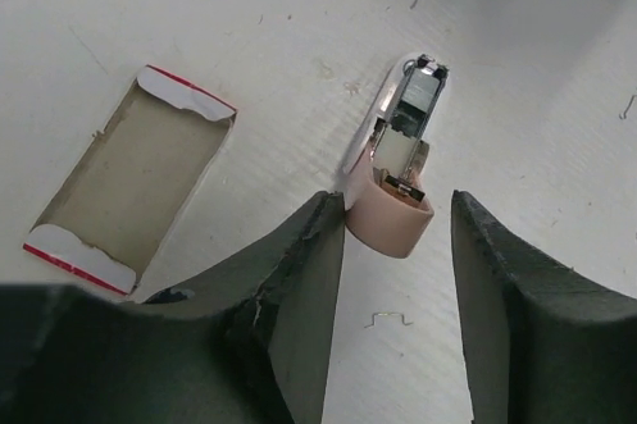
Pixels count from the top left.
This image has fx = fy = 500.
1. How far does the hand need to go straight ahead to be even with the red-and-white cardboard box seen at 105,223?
0.7 cm
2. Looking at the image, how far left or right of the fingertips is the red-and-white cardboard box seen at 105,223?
10.2 cm to the left
